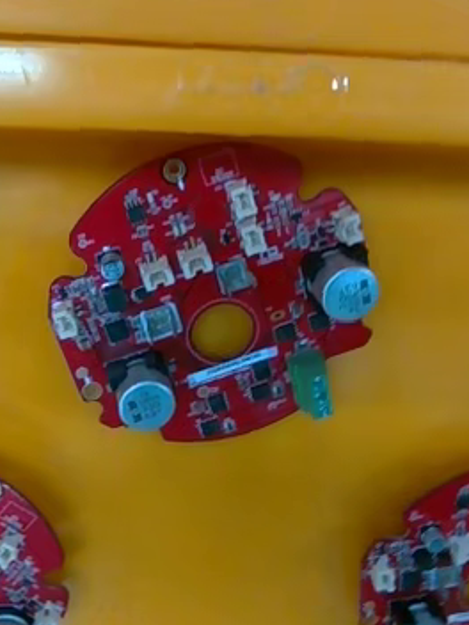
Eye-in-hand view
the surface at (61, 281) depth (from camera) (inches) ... 7.4
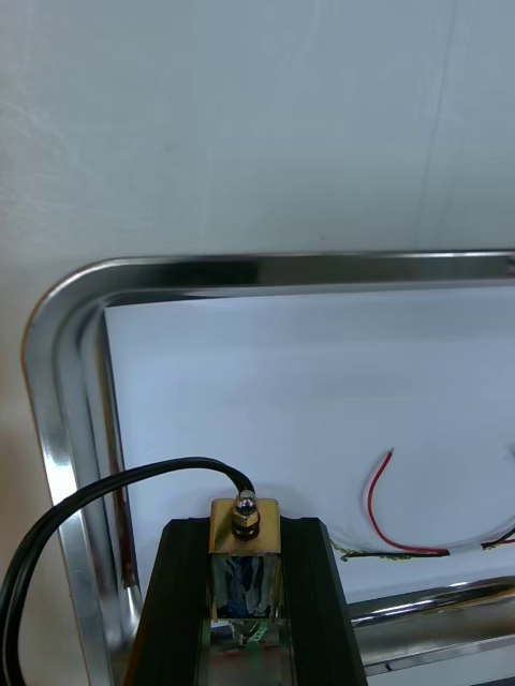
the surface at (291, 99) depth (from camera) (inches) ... 6.3
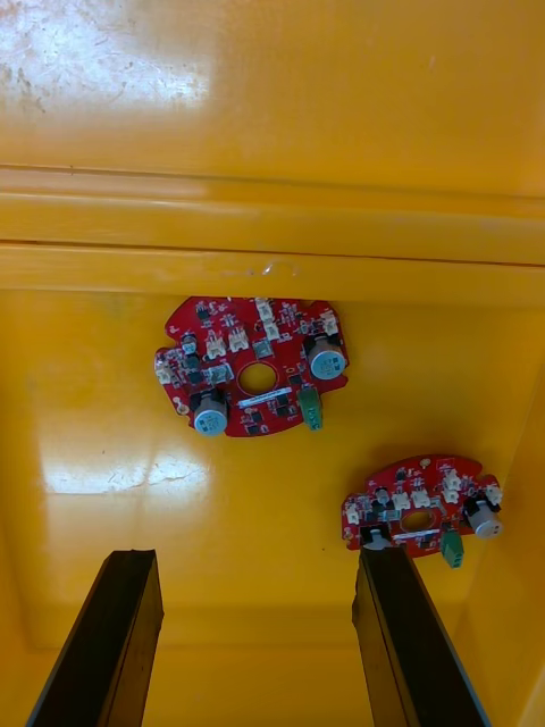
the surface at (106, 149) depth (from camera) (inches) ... 7.4
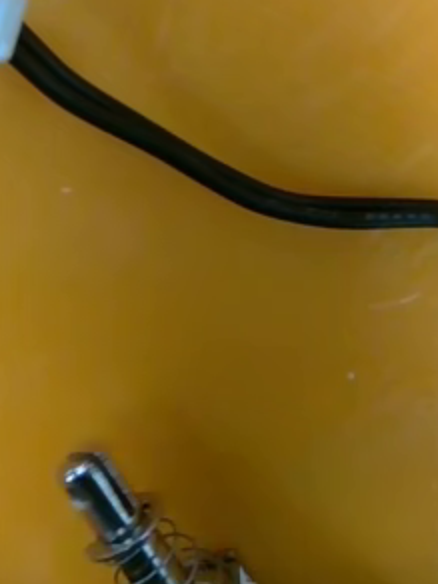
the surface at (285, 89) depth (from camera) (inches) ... 2.9
